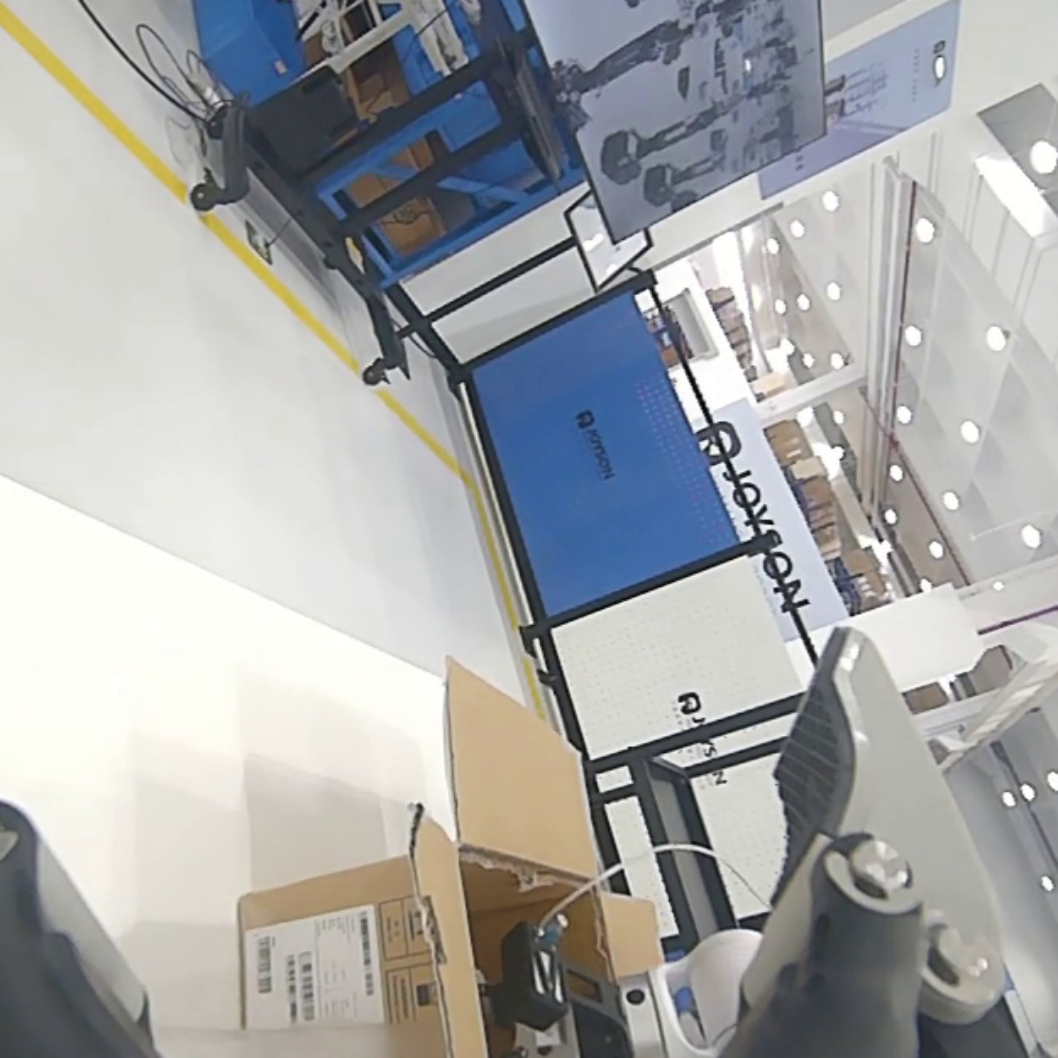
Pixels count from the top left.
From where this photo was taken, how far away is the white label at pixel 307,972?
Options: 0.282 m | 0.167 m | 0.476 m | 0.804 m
0.476 m
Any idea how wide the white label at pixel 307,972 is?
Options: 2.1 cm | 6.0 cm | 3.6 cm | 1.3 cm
6.0 cm
